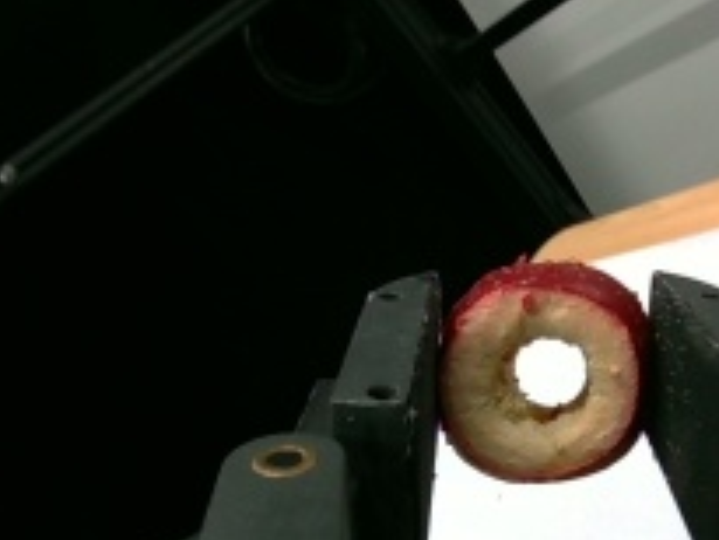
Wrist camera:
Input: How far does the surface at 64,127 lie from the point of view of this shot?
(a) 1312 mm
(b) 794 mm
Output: a
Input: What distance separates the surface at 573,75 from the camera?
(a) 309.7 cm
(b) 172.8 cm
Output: b
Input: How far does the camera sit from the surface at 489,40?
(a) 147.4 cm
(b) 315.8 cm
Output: a
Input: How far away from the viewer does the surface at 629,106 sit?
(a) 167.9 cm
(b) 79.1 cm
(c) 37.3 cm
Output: a
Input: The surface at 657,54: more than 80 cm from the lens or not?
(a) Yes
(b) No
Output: a
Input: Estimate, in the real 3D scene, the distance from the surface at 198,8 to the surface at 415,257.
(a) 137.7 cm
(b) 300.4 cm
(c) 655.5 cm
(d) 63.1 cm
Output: d
